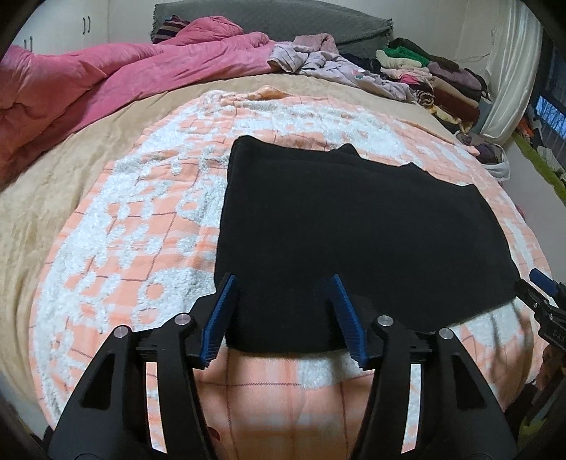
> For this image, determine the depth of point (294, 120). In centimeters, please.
37.3 centimeters
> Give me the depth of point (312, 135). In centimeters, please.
30.8 centimeters
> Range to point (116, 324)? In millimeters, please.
117 millimeters
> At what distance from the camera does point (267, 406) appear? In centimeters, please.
10.6 centimeters
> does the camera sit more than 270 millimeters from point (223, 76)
yes
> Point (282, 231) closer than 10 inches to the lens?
yes
